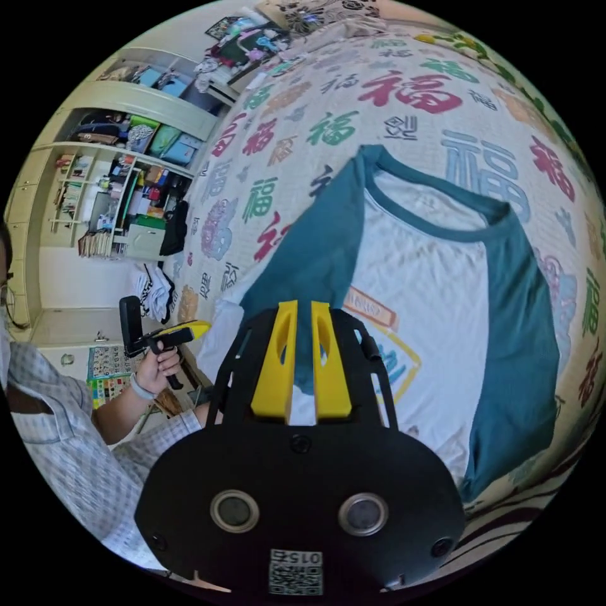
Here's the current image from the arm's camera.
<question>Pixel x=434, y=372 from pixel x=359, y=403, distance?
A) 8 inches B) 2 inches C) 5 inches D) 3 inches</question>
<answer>A) 8 inches</answer>
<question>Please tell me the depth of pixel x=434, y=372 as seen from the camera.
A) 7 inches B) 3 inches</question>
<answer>A) 7 inches</answer>
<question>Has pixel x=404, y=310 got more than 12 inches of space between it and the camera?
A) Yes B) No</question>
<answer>B) No</answer>
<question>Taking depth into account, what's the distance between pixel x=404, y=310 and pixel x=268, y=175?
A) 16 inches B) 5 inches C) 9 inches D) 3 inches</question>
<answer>A) 16 inches</answer>
